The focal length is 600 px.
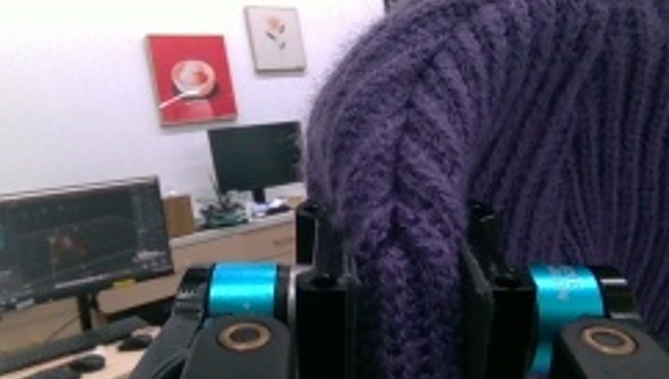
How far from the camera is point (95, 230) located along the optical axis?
5.974 ft

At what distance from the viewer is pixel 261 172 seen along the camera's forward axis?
3500 millimetres

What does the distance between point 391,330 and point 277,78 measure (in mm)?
3768

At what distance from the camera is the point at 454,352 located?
0.083 metres

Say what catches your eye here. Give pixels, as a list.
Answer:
- knit [579,136]

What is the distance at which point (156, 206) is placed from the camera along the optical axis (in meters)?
1.936

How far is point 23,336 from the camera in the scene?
89.83 inches

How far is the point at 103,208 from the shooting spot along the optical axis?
184.2 cm

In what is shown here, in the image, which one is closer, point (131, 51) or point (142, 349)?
point (142, 349)

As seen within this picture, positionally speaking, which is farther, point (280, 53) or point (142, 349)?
point (280, 53)

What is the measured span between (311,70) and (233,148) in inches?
33.84

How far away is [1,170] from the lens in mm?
2782

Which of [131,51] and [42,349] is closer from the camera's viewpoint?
[42,349]

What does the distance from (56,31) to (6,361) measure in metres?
1.891

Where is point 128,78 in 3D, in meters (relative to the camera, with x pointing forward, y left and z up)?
(3.195, 1.088, 0.583)

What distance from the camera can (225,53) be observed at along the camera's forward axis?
11.667 feet

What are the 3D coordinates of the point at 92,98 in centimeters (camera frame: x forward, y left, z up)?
(307.3, 123.2, 46.4)

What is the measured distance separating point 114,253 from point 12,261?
0.934 feet
